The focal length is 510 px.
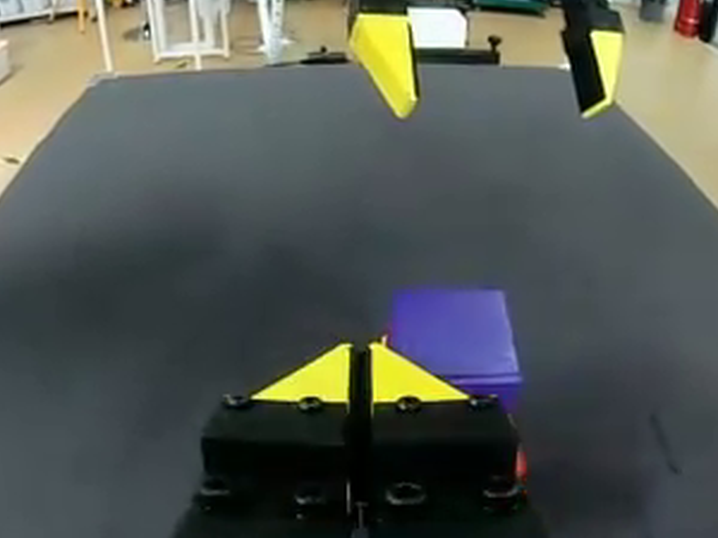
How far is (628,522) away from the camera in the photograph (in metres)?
0.209

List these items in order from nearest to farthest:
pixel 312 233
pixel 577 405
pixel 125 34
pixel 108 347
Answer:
pixel 577 405, pixel 108 347, pixel 312 233, pixel 125 34

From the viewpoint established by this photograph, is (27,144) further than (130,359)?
Yes

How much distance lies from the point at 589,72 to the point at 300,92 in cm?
40.7

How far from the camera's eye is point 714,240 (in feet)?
1.187

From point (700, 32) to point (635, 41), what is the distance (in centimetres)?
99.4

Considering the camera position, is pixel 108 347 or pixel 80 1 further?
pixel 80 1

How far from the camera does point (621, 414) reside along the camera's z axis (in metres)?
0.257

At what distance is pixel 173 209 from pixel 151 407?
18.4 centimetres

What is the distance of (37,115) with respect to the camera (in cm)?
215.0

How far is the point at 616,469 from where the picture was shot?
0.763ft

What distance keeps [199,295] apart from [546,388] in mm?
224

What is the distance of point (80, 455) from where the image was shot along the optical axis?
0.234m

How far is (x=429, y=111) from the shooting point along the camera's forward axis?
0.518 m

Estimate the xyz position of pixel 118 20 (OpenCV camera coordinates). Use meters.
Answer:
(-1.906, -1.832, 3.253)

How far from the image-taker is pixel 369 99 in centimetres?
53.8

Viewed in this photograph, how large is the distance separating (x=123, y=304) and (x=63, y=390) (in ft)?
0.253

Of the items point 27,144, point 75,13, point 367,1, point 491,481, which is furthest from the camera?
point 75,13

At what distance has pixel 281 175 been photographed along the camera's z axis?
0.428m

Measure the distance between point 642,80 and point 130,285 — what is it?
121.79 inches

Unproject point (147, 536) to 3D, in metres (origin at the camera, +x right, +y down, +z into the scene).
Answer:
(-0.101, 0.136, 0.207)

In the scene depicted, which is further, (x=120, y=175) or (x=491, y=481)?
(x=120, y=175)

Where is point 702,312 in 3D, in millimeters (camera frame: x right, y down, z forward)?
(246, 44, 307)
